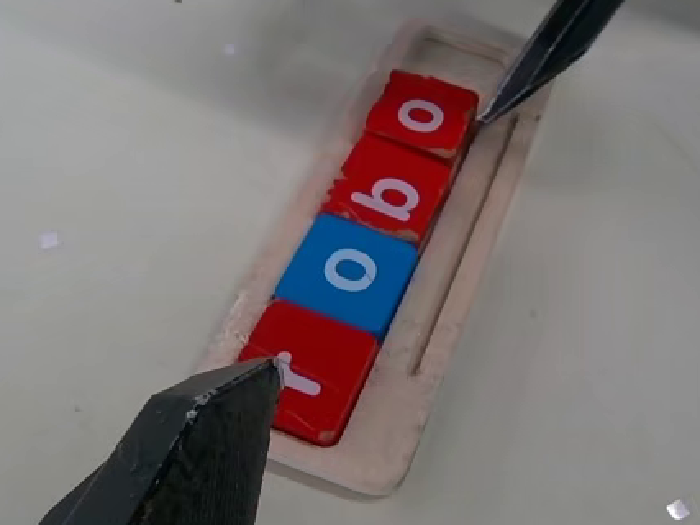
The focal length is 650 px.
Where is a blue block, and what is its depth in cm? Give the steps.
Position in the image: (351, 271)
Edge pixels: (296, 251), (402, 295)
Size in pixels = sqrt((402 - 296)^2 + (295 - 251)^2) = 115 px
Physical size: about 3.2 cm
Distance = focal length * physical size / size in pixels = 650 * 3.2 / 115 = 18.1 cm
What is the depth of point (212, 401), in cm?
7.7
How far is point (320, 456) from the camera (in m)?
0.161
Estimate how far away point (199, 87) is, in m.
0.216
